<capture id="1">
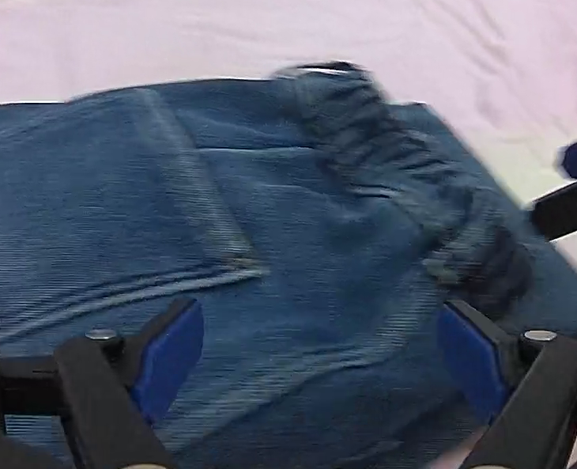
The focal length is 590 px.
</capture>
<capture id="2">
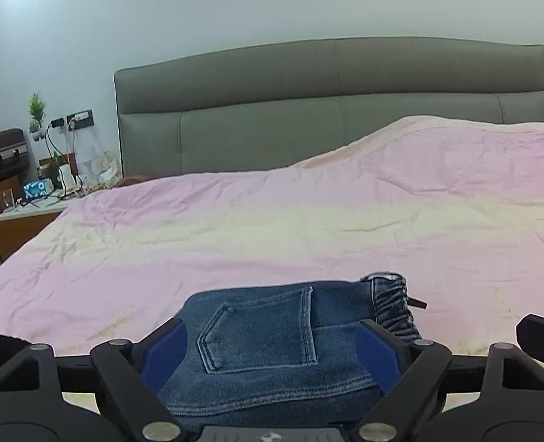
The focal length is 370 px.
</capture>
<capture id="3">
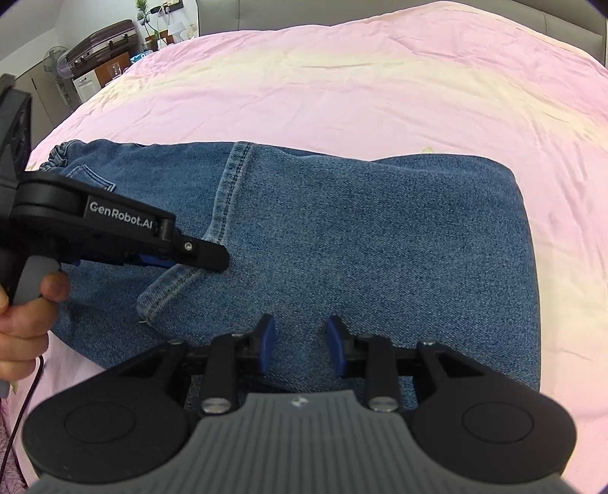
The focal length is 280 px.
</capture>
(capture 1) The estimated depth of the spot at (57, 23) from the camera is 42 cm.
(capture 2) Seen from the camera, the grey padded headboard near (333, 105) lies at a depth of 125 cm.
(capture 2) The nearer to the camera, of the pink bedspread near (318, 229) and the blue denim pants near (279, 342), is the blue denim pants.
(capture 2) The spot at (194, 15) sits 133 cm from the camera.
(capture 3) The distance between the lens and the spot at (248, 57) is 55 cm.
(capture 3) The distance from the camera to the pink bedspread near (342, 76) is 41 cm.
